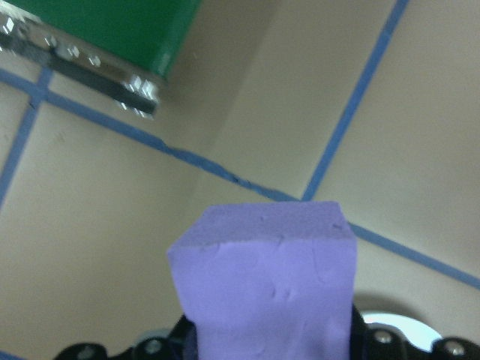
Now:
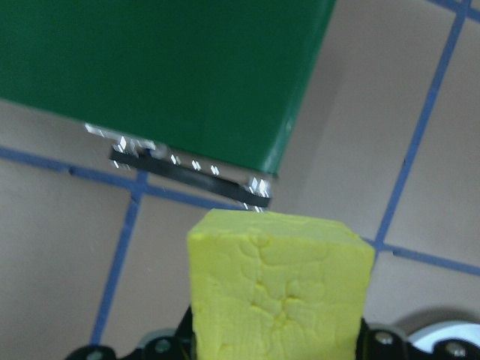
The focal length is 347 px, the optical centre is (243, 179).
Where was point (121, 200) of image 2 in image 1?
[17, 104]
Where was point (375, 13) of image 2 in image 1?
out of view
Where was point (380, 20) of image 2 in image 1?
out of view
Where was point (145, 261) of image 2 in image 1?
[39, 176]
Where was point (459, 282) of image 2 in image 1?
[399, 263]
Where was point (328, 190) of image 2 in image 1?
[252, 130]
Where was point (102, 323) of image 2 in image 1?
out of view
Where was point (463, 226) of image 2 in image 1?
[408, 198]
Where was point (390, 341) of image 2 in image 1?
on the gripper
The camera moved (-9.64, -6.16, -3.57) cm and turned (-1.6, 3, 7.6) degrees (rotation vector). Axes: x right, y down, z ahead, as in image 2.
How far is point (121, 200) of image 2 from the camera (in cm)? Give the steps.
Match in image 1: (17, 104)
Lens distortion: small
Without the rotation = (17, 104) rotated by (1.6, -3, -7.6) degrees = (-20, 124)
Disparity in x = -20 - 121 = -141 px
Pixels from centre = -20 - 243 = -263 px
Depth = (focal length × move right - pixels from centre × move ahead) / disparity = (347 × (-9.64) - (-263) × (-3.57)) / (-141) = (-3345.08 - 938.91) / (-141) = -4283.99 / (-141) = 30.4 cm
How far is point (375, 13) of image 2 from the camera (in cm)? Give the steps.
Match in image 1: out of view, so can't triangulate
Depth by eye ≈ 31.2 cm
